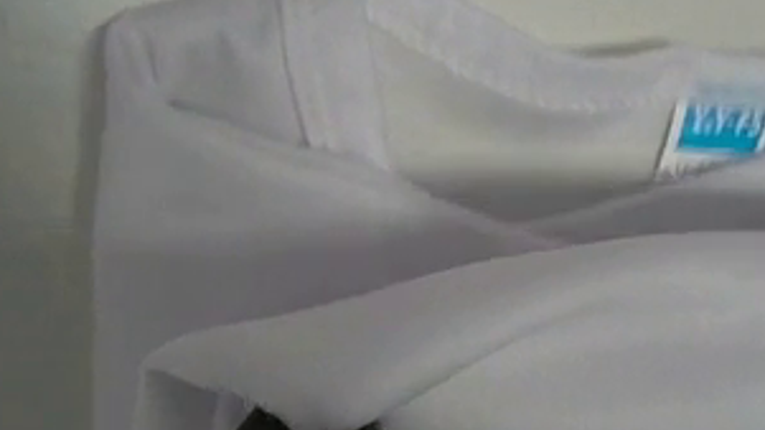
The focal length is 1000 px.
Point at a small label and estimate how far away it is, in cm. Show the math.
Position in the image: (720, 120)
Endpoints: (715, 87), (715, 164)
Apparent size = 164 - 87 = 77 px
True size ≈ 1.6 cm
Depth = focal length × true size / apparent size = 1000 × 1.6 / 77 = 20.8 cm
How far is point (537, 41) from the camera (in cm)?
18.9
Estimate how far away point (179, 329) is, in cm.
17.9
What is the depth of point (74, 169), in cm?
17.1
